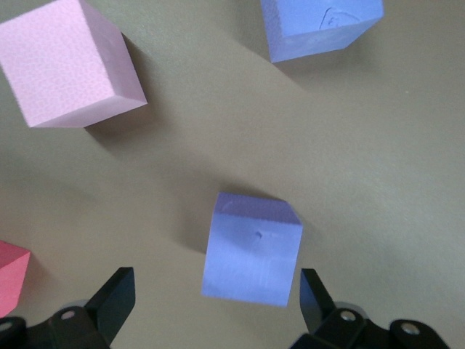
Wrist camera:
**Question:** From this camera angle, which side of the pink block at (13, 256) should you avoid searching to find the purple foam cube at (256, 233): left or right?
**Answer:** left

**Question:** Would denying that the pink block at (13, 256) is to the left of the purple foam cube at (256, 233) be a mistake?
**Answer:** yes

